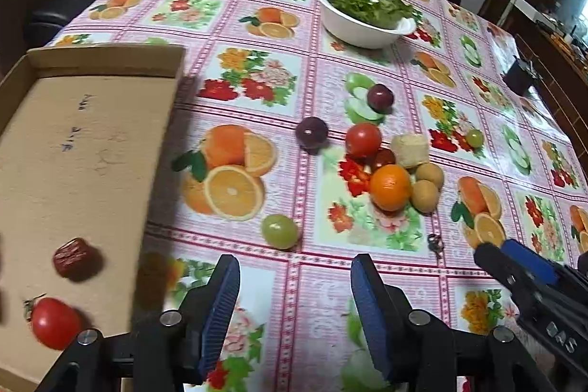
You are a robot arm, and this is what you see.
In which direction, left or right, would the cardboard tray at (58, 159) travel across the frame if it were taken away from the middle?
left
Suppose the planner flips the frame vertically. Which side, left or right, holds the cardboard tray at (58, 159)?
left
